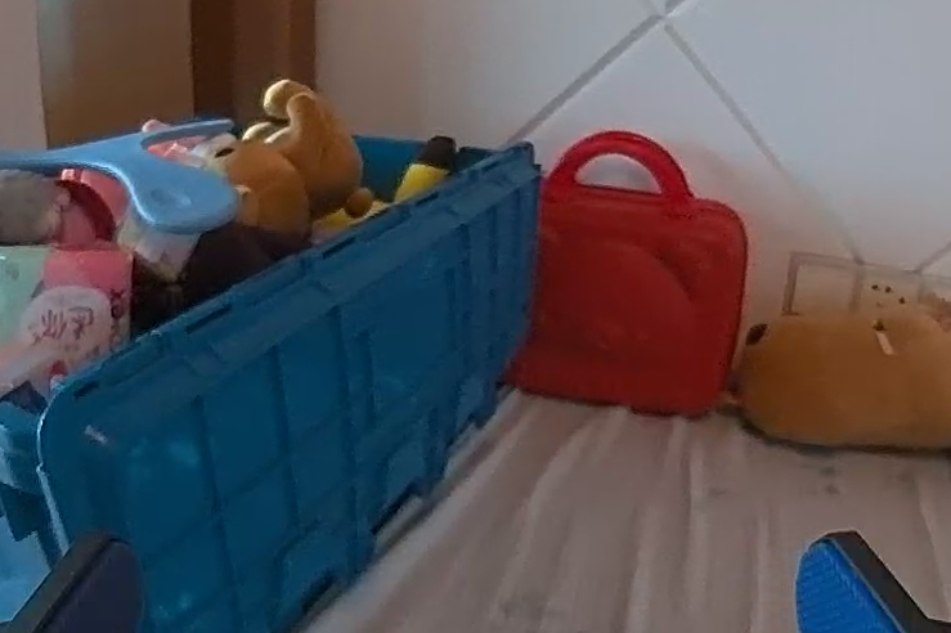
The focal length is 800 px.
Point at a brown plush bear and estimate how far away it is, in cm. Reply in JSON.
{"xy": [898, 376], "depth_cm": 72.5}
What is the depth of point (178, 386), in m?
0.33
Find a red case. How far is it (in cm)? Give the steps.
Position in the image: (641, 277)
Edge pixels: (614, 404), (660, 147)
Span in the image = √((660 - 614)² + (404 - 147)²) = 261 px
Physical span ≈ 28.2 cm
Distance = focal length · physical span / span in the image = 800 · 28.2 / 261 = 86.4 cm
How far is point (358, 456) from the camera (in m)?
0.49
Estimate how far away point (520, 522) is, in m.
0.69
